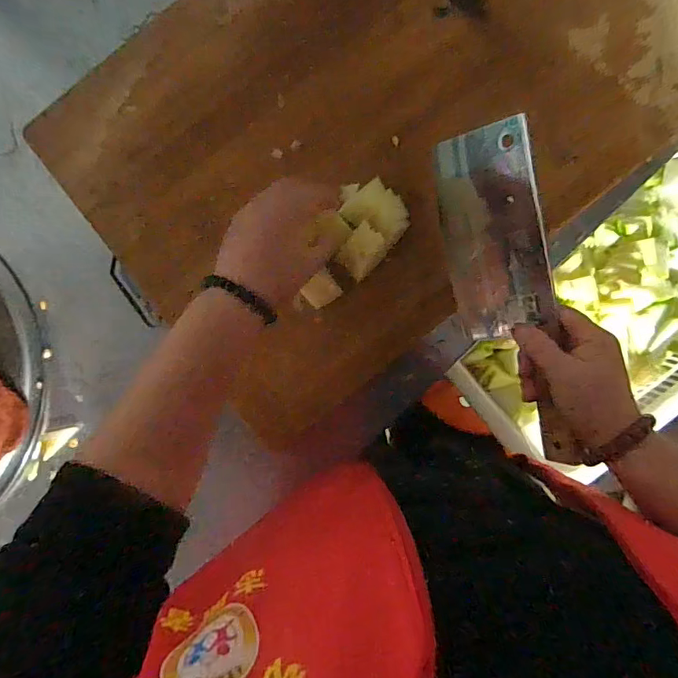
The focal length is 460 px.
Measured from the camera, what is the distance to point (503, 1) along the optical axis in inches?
16.85

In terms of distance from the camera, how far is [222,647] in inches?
7.68

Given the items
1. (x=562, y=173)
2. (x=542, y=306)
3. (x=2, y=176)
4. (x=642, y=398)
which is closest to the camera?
(x=542, y=306)

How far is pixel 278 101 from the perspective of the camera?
0.449 meters

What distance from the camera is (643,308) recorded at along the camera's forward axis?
653 millimetres

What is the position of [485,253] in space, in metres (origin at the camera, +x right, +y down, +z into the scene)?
(0.137, -0.083, 0.422)

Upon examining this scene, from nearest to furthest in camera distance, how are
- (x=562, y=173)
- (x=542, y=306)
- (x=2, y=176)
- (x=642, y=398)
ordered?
(x=542, y=306) < (x=562, y=173) < (x=2, y=176) < (x=642, y=398)

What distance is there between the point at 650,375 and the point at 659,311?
0.095 m

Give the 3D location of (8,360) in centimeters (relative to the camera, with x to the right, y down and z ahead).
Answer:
(-34.8, 1.8, 49.2)

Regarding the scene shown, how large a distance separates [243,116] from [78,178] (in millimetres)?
185

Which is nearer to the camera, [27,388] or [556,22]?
[556,22]

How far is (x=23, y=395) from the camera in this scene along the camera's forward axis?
0.497 metres

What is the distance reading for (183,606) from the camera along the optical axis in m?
0.233

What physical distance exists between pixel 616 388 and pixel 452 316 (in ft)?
0.522

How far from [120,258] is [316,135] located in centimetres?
24.3

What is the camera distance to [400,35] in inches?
17.31

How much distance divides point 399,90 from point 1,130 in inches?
17.05

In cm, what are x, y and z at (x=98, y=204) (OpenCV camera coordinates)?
(-25.0, -14.4, 46.7)

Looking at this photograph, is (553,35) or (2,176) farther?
(2,176)

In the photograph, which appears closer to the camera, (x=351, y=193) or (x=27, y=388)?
(x=351, y=193)

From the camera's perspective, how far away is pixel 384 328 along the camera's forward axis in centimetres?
48.1

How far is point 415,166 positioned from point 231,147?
18.9 cm

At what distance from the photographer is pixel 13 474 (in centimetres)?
51.4
